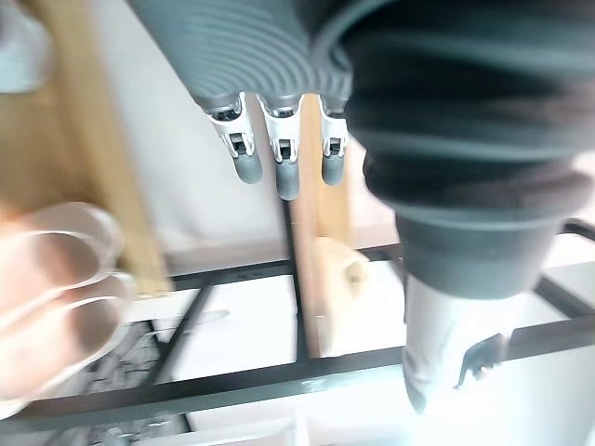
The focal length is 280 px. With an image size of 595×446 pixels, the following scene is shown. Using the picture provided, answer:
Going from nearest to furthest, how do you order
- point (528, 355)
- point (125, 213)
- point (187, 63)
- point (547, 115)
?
point (547, 115), point (187, 63), point (528, 355), point (125, 213)

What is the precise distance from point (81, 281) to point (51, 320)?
5.6cm

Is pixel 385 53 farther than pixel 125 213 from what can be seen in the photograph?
No

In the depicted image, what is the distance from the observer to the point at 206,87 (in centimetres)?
7.2

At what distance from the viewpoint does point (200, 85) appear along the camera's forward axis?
71 mm

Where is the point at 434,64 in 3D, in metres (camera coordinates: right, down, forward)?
(0.018, -0.023, 0.039)

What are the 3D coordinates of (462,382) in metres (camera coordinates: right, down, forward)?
(0.037, 0.035, 0.065)

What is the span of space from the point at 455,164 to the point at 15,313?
0.422 meters

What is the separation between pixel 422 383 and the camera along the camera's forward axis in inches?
2.68

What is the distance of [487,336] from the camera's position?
5.7 cm

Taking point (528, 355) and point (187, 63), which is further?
point (528, 355)

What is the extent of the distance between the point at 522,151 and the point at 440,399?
60mm

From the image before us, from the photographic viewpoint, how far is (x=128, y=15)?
0.375 meters

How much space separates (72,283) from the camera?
1.095 ft

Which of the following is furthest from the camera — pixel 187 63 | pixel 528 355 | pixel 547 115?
pixel 528 355

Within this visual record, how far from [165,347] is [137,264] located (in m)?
0.195

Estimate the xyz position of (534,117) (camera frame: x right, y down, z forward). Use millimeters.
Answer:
(31, -15, 37)

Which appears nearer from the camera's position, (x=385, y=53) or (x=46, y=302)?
(x=385, y=53)

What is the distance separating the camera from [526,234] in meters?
0.042

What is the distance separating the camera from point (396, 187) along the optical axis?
4.9cm

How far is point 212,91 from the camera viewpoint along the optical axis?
73mm

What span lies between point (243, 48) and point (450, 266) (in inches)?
2.26

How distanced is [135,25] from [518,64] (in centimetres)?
50.3
